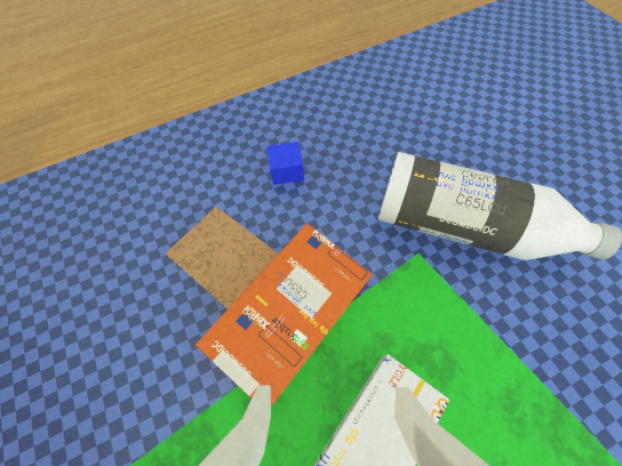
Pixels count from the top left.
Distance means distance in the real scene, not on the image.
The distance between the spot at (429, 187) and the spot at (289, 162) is 6 inches.
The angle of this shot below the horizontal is 63 degrees.
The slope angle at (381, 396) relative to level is 0 degrees.
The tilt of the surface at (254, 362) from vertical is 82 degrees.
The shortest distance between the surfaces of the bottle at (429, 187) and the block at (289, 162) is 3 inches.
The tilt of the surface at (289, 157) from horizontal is 0 degrees.
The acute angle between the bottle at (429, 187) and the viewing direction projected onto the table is 68 degrees.
